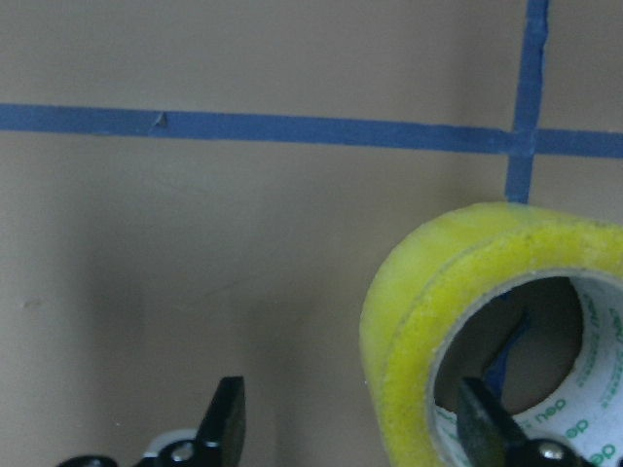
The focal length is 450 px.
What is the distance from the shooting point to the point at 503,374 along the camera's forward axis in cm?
19.1

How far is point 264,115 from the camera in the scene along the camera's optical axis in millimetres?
168

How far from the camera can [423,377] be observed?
138mm

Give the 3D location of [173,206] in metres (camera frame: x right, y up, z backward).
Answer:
(-0.054, 0.010, -0.173)

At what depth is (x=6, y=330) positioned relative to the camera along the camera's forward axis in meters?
0.18

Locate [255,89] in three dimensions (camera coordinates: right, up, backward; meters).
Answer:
(-0.022, 0.053, -0.166)

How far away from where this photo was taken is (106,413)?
0.19 meters

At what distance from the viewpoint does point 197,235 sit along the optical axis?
0.17m

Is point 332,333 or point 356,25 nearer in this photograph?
point 356,25

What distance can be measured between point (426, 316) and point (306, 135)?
8.0 centimetres

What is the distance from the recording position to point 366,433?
0.634ft

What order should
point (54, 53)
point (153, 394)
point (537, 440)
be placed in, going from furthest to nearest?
point (153, 394), point (54, 53), point (537, 440)

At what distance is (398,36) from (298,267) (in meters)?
0.09

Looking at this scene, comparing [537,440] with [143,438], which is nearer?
[537,440]

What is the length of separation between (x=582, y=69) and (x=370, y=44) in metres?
0.08

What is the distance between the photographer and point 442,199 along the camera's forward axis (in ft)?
0.58

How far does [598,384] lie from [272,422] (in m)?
0.13

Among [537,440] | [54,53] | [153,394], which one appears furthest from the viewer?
[153,394]

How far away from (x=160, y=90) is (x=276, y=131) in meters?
0.04

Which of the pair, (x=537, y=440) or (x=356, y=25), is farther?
(x=356, y=25)

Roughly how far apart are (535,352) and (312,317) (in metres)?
0.10

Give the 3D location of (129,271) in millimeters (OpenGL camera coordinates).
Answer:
(-73, -15, -177)

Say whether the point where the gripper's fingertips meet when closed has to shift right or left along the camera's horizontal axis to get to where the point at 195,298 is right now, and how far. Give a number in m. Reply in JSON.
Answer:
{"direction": "left", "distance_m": 0.060}

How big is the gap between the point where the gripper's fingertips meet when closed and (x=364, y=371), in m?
0.02

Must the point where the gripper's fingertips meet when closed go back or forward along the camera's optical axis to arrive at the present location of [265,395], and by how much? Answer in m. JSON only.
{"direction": "forward", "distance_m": 0.028}

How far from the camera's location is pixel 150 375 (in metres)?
0.18

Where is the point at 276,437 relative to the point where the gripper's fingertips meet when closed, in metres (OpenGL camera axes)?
(-0.028, -0.029, -0.031)
